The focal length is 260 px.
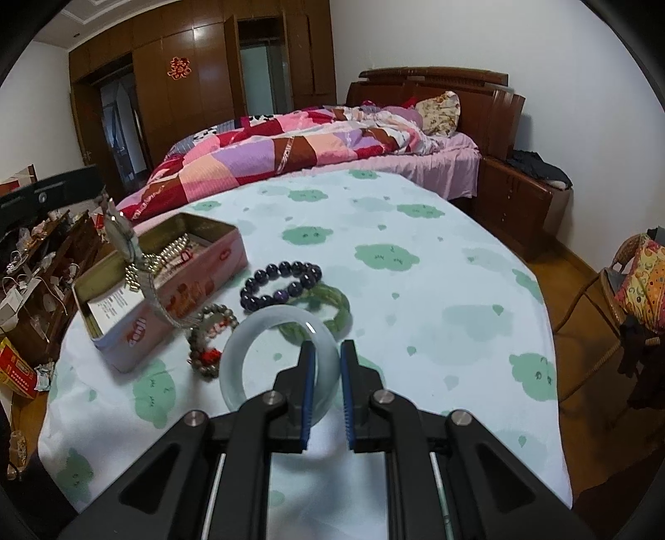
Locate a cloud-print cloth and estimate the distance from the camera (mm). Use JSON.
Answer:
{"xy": [416, 270], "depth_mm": 252}

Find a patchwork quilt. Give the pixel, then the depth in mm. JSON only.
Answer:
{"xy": [291, 141], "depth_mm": 993}

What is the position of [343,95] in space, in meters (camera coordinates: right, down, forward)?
(0.169, -2.399, 2.893)

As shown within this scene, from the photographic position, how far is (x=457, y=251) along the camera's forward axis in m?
0.269

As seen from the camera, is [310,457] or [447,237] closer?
[310,457]

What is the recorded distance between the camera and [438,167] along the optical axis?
1174 mm

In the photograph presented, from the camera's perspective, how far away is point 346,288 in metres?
0.243

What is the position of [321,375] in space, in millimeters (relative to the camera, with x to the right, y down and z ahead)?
(-5, 48, 108)

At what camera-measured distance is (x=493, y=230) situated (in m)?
1.344

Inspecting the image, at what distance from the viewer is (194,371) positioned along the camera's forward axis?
0.574ft

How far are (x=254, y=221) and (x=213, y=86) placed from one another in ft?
10.568

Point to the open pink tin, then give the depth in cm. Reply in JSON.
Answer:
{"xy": [195, 283], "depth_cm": 22.4}

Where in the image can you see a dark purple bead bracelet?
[283,283]

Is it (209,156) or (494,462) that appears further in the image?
(209,156)

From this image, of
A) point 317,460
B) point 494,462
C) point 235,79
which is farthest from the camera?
point 235,79

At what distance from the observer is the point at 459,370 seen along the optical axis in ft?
0.523

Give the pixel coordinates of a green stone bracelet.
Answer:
[333,308]

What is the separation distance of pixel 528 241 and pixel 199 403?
61.49 inches

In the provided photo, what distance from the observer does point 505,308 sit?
195mm

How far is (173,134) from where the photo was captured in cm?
239.6

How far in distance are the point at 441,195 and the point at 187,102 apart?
3.029 metres

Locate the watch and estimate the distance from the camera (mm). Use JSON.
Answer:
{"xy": [125, 245], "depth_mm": 111}

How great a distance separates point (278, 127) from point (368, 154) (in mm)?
480
